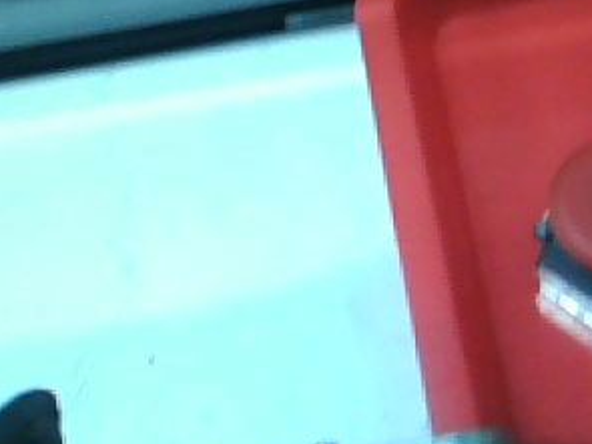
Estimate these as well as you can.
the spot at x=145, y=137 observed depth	0.359 metres
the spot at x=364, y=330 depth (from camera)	0.319 metres
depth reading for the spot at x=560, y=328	0.302 metres
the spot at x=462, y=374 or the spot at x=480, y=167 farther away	the spot at x=480, y=167
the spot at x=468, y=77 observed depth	0.341 metres
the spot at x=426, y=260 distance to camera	0.289 metres
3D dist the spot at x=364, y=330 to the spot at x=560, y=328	0.062 metres
